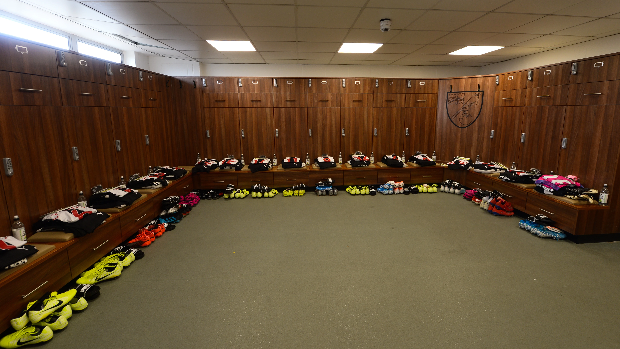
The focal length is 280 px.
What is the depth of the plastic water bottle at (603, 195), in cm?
339.6
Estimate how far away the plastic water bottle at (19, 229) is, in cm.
242.6
